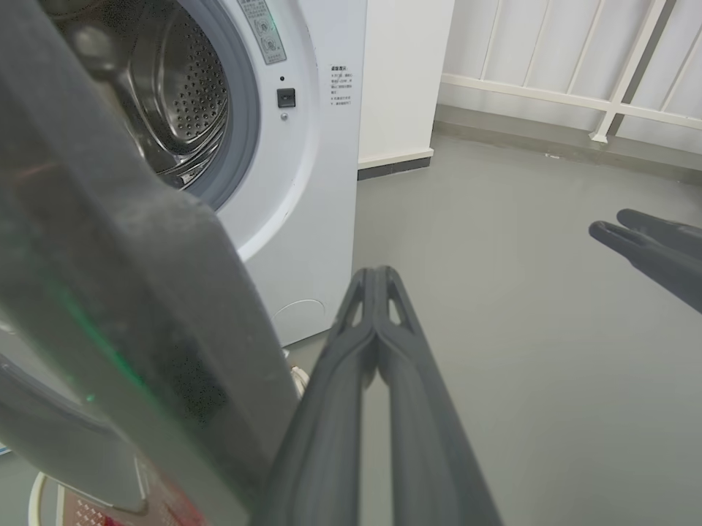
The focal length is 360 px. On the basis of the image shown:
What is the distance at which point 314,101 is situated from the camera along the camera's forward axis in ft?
1.467

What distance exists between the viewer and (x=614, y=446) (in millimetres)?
586

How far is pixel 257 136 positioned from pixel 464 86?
5.615 feet

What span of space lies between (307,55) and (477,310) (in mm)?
650

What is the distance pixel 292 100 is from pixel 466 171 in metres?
1.103

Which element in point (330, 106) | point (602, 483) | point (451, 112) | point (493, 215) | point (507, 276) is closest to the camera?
point (330, 106)

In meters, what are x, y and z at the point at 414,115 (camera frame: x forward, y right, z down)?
(1.250, 0.223, -0.526)

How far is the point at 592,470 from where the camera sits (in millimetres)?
559

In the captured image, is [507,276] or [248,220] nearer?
[248,220]

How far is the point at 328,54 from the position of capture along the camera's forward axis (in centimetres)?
41.2

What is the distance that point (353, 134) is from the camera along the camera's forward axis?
489 millimetres

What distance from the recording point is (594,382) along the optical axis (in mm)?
680

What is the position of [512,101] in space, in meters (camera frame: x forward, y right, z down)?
(1.774, 0.840, -0.849)

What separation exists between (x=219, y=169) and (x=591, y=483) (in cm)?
73.7

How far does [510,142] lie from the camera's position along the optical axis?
1.657 m

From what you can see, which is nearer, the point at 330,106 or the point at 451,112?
the point at 330,106

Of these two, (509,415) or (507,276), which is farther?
(507,276)

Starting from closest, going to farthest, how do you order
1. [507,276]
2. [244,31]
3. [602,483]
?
1. [244,31]
2. [602,483]
3. [507,276]

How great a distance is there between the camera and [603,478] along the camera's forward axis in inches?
21.52

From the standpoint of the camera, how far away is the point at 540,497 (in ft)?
1.748

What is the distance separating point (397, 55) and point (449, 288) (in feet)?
2.448

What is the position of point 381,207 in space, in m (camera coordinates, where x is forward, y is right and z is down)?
(1.161, 0.097, -0.179)

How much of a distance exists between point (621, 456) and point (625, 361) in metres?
0.227
